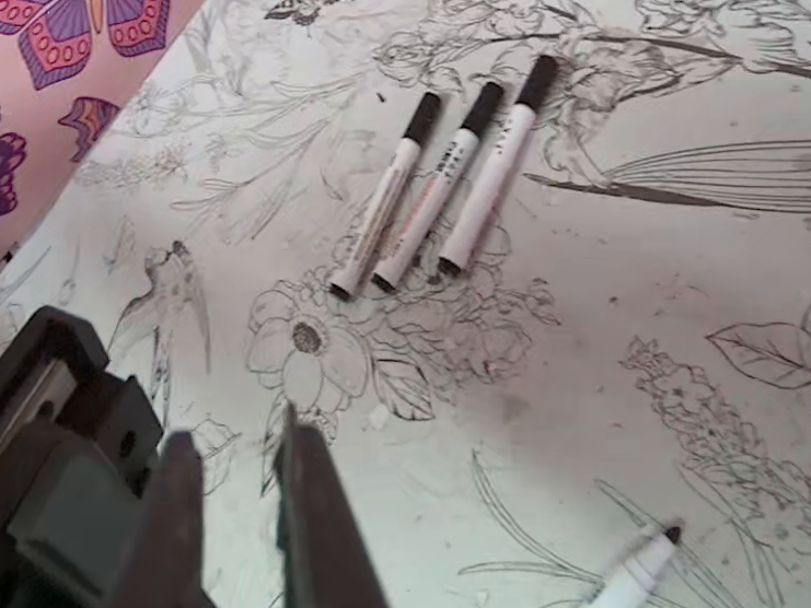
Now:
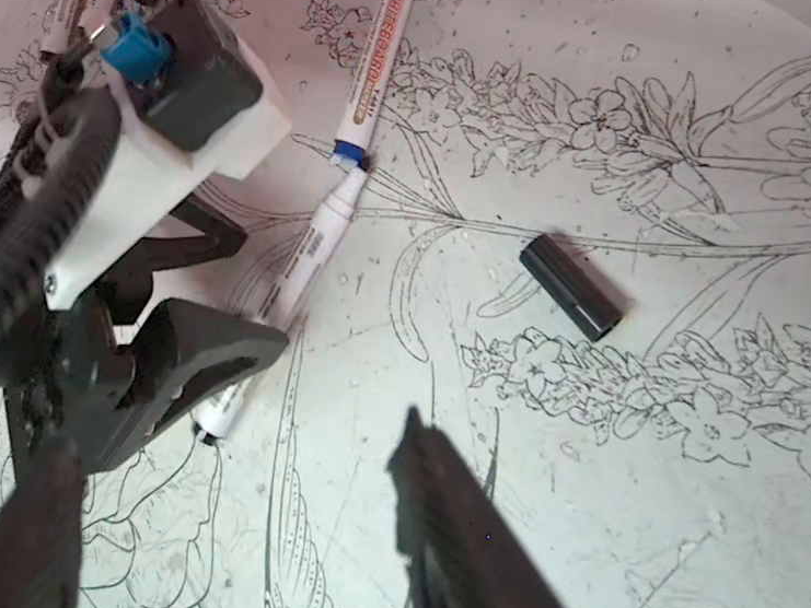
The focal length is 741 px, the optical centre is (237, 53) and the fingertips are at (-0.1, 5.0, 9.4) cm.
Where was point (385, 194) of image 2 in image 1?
[709, 599]
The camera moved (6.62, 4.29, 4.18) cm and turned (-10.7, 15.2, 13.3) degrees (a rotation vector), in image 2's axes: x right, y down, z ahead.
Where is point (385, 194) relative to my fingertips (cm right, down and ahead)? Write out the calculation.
In image 1: (709, 599)
Lens distortion: small
With the camera's turn undone = (709, 599) rotated by (10.7, -15.2, -13.3) degrees = (513, 285)
Parallax in x = 513 - 385 = 128 px
Pixels from centre = 513 - 237 = 276 px
Depth = (focal length · move right - pixels from centre · move ahead) / parallax = (741 · 6.62 - 276 · 4.18) / 128 = (4905.42 - 1153.68) / 128 = 3751.74 / 128 = 29.3 cm
Right of the camera ≈ 5.9 cm
Down from the camera ≈ 5.2 cm
From the fingertips = (right, down, depth) - fingertips = (5.9, 5.2, 29.3) - (-0.1, 5.0, 9.4) = (6.0, 0.2, 19.9) cm
Would the fingertips close on that exact spot? no
